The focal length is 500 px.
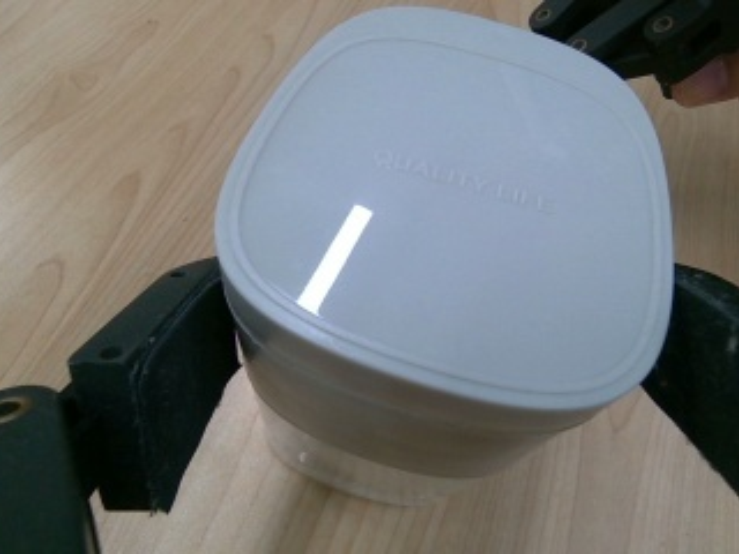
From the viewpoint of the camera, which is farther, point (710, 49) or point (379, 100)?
point (710, 49)

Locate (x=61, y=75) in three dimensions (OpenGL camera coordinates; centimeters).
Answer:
(-15.3, 10.1, -25.1)

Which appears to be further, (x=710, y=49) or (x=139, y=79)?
(x=139, y=79)

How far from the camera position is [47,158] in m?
0.224

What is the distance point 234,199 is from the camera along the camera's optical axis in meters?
0.076

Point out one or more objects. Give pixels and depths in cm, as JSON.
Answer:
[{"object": "pale grey lid", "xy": [446, 195], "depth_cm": 7.7}]

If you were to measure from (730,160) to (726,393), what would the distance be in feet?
0.828

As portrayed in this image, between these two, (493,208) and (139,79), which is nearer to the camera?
(493,208)

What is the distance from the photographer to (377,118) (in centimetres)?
8.3

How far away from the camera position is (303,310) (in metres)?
0.068

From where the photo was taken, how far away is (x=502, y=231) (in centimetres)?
7.5

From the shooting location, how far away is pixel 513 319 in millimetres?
69

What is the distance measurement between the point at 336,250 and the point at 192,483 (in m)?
0.125

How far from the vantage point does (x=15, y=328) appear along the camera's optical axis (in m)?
0.183

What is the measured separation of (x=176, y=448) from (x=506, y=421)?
0.051 m

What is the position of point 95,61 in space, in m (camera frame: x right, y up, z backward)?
(-0.140, 0.111, -0.259)

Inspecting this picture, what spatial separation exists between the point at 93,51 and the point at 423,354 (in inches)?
10.94

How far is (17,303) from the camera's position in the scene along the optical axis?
0.187 m
